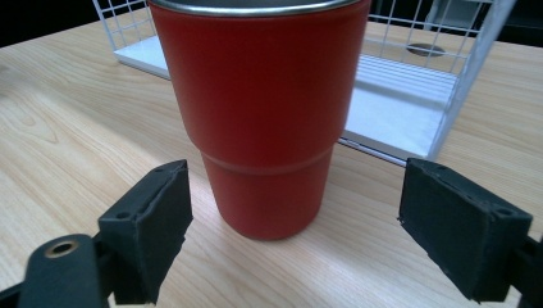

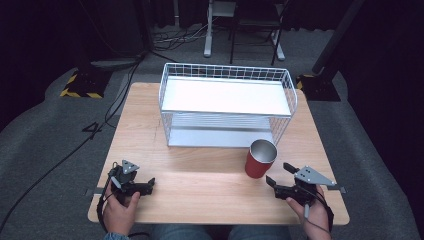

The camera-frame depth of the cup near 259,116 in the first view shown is 0.104 metres.
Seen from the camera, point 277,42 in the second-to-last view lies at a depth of 0.086 metres.
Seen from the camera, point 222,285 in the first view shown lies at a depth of 0.153 metres.
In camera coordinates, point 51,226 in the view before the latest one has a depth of 0.183 metres.
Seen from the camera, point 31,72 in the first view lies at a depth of 0.355 metres.
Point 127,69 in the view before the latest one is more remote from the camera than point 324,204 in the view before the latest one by 0.165 metres.
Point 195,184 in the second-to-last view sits 0.208 metres from the camera.
